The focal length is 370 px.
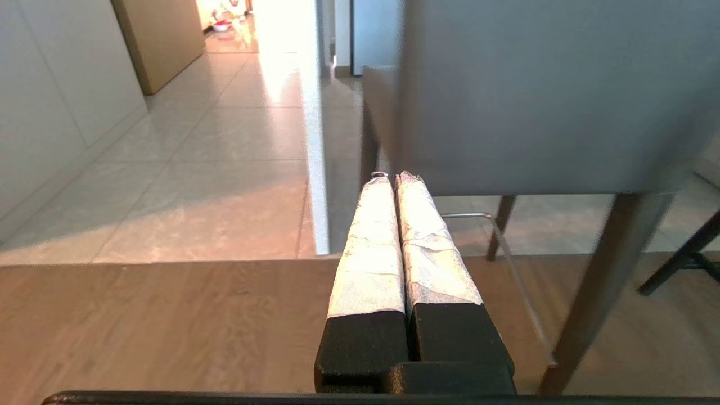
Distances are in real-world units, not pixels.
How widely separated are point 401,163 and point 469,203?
3.365ft

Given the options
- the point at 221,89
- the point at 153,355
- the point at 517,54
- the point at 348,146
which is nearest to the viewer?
the point at 517,54

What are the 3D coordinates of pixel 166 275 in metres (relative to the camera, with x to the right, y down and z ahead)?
(-0.581, 0.205, 1.075)

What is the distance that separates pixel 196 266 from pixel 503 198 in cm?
92.0

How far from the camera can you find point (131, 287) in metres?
1.041

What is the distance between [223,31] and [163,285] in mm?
3201

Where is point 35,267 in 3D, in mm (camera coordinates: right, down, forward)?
(-994, 186, 1091)

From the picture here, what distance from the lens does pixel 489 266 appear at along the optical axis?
113.9cm

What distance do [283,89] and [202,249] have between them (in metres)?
1.470

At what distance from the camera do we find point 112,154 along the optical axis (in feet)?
5.340

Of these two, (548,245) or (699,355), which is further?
(548,245)

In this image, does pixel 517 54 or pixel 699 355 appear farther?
pixel 699 355

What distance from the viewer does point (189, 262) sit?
3.660ft

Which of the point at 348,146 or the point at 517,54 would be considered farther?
the point at 348,146

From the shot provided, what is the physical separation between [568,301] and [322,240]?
73.1 centimetres

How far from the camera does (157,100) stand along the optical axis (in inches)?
84.65

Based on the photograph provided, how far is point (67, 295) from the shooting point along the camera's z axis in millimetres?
1014

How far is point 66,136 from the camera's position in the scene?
55.18 inches

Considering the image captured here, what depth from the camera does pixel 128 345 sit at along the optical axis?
89.9 centimetres

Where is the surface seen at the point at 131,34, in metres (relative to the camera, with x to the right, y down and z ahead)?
(-1.271, -0.946, 1.985)

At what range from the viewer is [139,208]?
1.324m

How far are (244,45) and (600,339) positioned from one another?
10.590 ft

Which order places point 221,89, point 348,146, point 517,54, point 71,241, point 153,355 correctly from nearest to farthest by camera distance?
1. point 517,54
2. point 153,355
3. point 71,241
4. point 348,146
5. point 221,89
